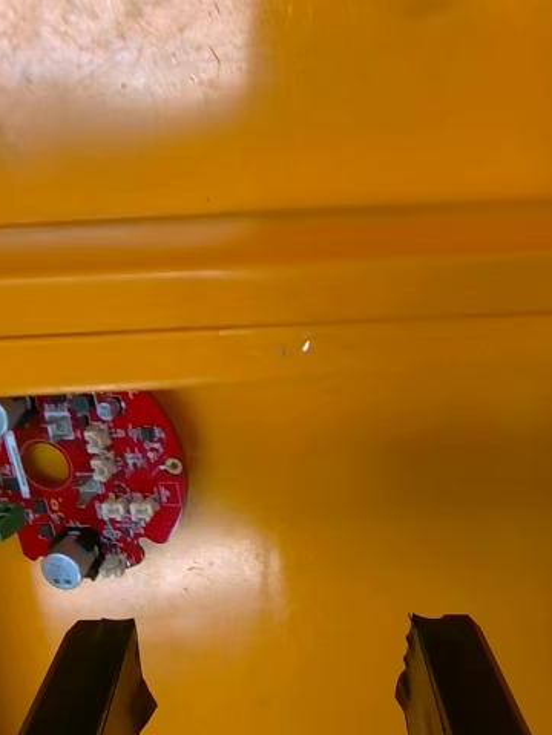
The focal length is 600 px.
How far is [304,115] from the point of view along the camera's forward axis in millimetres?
187

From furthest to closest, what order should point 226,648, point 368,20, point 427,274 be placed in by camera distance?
point 226,648, point 368,20, point 427,274

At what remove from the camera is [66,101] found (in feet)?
0.61

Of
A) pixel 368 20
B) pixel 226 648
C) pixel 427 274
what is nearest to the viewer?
pixel 427 274

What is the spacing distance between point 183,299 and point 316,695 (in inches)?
8.34

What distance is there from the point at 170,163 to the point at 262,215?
0.03 metres

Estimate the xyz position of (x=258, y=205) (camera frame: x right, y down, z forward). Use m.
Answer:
(-0.006, -0.053, 0.196)

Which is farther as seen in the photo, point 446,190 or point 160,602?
point 160,602

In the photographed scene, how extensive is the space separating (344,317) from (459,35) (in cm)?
10.3

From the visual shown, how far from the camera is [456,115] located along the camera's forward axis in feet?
0.61

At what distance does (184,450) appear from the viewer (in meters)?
0.23

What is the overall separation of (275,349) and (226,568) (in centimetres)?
13.4

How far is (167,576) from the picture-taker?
0.25 meters

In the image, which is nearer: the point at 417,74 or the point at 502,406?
the point at 417,74

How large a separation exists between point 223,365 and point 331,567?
0.13 meters

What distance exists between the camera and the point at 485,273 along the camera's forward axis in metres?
0.14

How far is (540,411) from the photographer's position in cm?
22.1

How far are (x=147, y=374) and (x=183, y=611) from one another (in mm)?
147

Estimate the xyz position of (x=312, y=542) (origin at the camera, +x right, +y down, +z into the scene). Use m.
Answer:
(0.014, 0.070, 0.243)

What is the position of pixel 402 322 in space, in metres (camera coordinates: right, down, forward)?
(0.030, -0.011, 0.144)

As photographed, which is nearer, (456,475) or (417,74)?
(417,74)

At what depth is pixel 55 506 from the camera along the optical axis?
0.23 metres

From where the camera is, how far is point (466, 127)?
0.19 m
